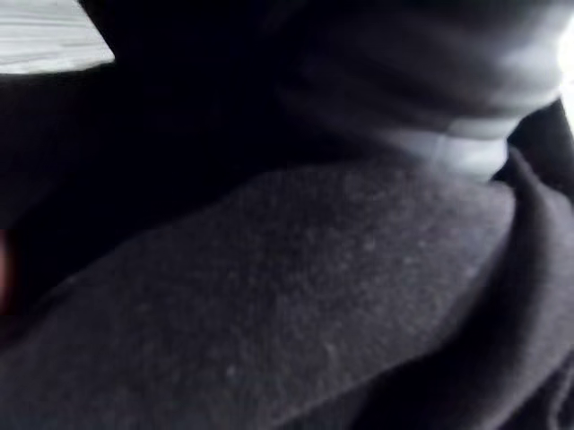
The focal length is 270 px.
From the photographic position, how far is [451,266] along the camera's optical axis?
62mm

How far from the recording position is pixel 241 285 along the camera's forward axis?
0.193 ft

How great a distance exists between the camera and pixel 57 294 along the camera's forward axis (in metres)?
0.06

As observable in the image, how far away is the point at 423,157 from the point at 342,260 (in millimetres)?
33

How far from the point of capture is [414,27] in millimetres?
51

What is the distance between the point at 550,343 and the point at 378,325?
3.7 cm

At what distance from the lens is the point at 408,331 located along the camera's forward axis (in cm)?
5.8

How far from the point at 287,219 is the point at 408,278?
30 mm

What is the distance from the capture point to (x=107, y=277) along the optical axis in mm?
63

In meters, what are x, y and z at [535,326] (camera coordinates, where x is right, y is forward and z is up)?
(0.050, 0.056, -0.021)

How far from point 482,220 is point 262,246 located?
5.2 cm

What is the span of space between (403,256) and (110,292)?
0.07 m

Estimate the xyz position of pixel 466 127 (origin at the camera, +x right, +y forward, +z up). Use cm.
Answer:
(4.0, 6.4, 2.2)

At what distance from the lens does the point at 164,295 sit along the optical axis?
0.198 feet

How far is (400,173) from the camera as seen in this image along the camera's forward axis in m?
0.06

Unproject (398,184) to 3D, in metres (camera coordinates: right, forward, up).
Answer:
(0.025, 0.065, 0.009)

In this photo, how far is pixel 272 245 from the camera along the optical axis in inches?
2.43
